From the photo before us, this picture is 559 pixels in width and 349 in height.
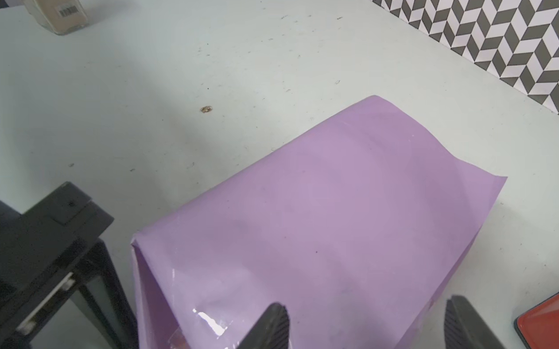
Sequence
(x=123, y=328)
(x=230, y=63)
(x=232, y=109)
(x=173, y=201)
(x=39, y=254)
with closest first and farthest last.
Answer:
(x=39, y=254)
(x=123, y=328)
(x=173, y=201)
(x=232, y=109)
(x=230, y=63)

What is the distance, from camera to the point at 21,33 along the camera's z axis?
496 millimetres

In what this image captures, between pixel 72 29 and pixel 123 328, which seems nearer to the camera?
pixel 123 328

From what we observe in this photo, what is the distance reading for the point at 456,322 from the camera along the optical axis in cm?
7.3

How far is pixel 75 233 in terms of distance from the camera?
0.180m

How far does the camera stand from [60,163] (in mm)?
340

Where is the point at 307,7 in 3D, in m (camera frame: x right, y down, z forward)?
(0.056, -0.298, 0.549)

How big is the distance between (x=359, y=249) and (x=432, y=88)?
319 millimetres

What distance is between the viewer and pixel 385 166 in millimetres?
201

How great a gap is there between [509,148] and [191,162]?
0.361 m

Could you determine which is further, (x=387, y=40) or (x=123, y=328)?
(x=387, y=40)

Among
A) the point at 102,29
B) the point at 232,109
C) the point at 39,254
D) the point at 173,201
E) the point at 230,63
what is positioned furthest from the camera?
the point at 102,29

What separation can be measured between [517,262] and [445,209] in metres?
0.120

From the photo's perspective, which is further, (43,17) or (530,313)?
(43,17)

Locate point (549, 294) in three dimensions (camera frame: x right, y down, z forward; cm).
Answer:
(22.0, 9.5, 20.6)

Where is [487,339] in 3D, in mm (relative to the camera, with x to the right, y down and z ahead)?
(48, 36, 62)

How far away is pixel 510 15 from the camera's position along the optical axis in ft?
1.155

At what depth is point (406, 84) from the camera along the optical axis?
391mm

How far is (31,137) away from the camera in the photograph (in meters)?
0.365

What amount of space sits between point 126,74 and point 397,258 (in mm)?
400

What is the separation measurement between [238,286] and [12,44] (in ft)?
1.629

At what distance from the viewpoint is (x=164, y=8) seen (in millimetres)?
547

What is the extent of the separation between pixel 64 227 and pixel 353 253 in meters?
0.144
